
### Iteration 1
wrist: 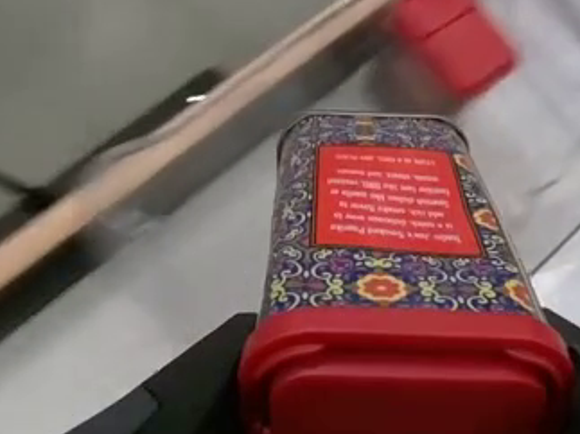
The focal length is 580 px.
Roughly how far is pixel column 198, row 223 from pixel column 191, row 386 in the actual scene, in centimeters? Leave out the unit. 29

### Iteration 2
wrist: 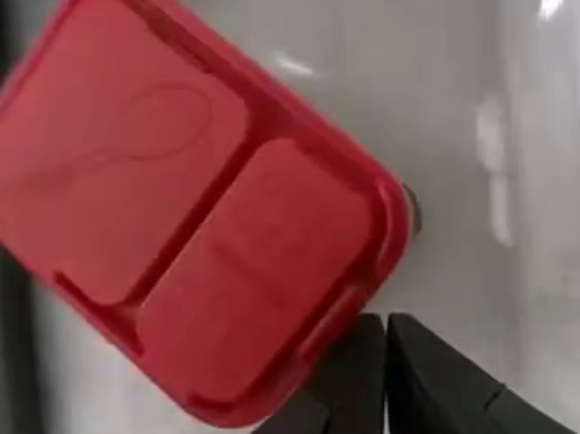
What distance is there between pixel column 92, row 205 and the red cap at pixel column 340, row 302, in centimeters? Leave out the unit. 4
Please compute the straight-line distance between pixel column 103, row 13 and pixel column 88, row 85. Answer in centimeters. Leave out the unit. 1
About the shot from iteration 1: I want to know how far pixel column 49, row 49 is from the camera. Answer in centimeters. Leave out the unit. 42

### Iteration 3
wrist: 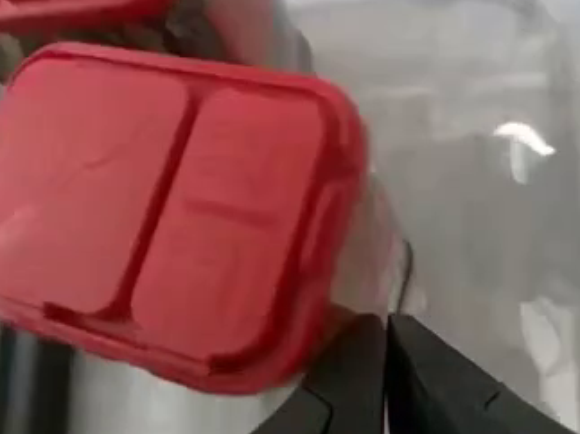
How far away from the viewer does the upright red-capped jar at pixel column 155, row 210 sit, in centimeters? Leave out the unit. 9

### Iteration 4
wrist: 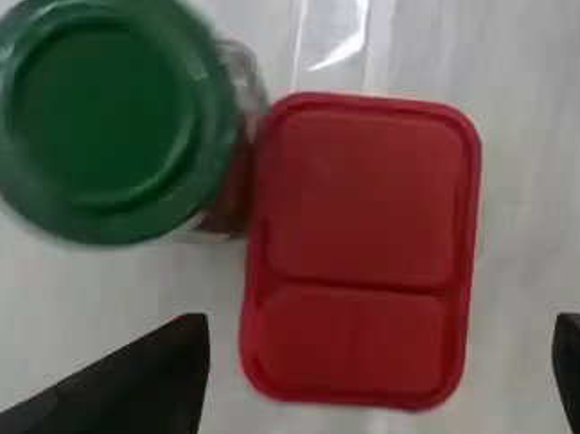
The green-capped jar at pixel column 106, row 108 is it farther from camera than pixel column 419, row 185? no
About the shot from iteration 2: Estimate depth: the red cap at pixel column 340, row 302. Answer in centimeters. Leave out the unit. 8
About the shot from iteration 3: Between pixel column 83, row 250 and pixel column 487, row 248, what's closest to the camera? pixel column 83, row 250

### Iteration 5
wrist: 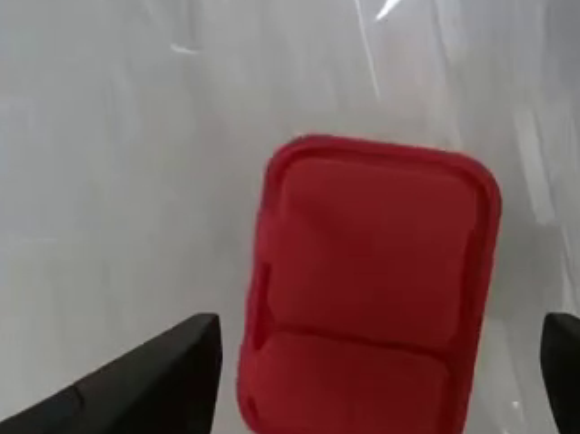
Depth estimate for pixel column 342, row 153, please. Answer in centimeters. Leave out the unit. 11
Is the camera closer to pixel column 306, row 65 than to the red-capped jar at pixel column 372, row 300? no
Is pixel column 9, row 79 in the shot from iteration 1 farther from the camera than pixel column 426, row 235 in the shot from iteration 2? yes
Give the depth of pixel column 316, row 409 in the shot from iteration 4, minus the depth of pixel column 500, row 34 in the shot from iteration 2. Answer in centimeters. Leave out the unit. 4

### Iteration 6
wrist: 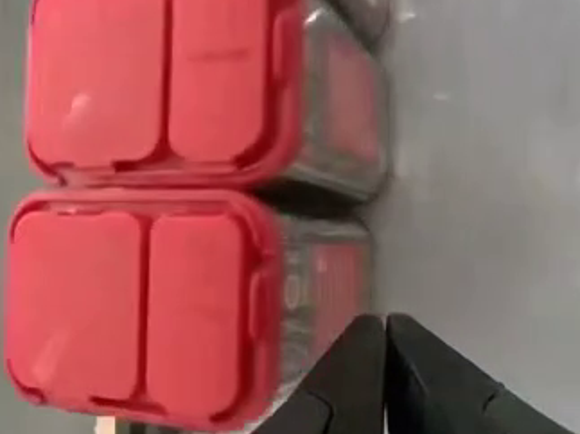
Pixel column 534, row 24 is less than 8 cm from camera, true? no
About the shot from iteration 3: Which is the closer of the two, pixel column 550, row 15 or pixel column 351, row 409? pixel column 351, row 409
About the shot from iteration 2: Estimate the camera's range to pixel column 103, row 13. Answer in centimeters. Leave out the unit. 9
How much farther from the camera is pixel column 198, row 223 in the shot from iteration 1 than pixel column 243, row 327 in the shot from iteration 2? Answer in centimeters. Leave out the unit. 28
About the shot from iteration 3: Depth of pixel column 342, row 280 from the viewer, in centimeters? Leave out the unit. 9
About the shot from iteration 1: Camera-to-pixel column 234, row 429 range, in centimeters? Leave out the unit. 8
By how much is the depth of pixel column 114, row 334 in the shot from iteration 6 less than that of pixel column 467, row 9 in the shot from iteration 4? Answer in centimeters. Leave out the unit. 8
